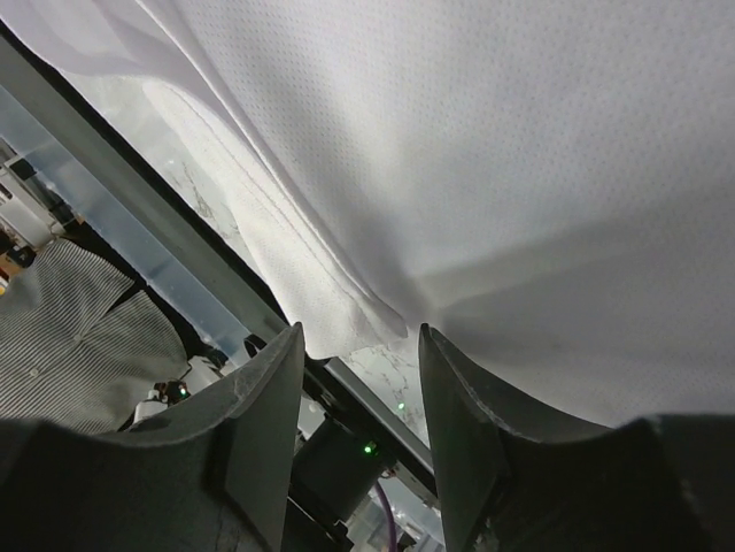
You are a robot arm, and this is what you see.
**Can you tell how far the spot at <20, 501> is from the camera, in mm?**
It's roughly 33 mm from the lens.

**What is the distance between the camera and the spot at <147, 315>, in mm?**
It's about 915 mm away.

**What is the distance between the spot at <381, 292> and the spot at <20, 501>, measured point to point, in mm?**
My estimate is 123 mm.

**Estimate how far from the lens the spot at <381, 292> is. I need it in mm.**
It's about 152 mm away.

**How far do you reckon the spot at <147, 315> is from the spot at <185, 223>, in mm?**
708 mm or so.

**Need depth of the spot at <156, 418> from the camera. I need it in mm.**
Estimated at 79 mm.

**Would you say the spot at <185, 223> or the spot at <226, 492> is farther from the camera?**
Looks like the spot at <185, 223>.

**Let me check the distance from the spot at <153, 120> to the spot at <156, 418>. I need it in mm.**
Looks like 167 mm.

